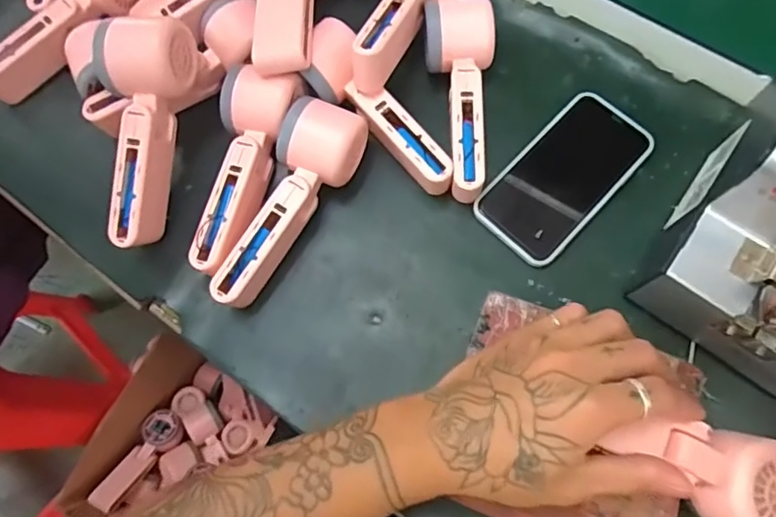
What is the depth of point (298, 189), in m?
0.393
